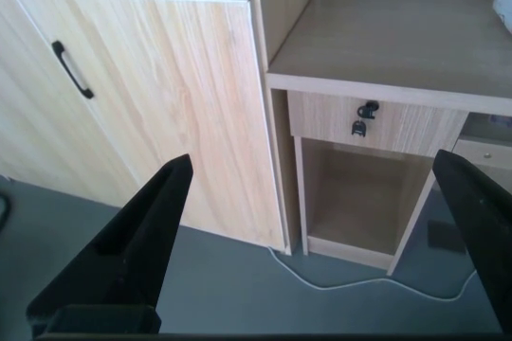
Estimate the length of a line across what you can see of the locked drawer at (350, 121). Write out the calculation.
True span: about 28.9 cm
Opposite edges: (289, 114), (458, 135)
Apparent span = sqrt((458 - 289)^2 + (135 - 114)^2) = 170 px
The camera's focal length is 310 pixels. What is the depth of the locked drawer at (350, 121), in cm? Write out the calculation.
Distance = focal length * true span / apparent span = 310 * 28.9 / 170 = 52.7 cm
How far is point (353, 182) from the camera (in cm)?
104.6
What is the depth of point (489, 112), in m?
0.45
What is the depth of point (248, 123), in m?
0.60
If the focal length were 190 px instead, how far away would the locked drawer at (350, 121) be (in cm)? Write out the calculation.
Distance = focal length * true span / apparent span = 190 * 28.9 / 170 = 32.3 cm
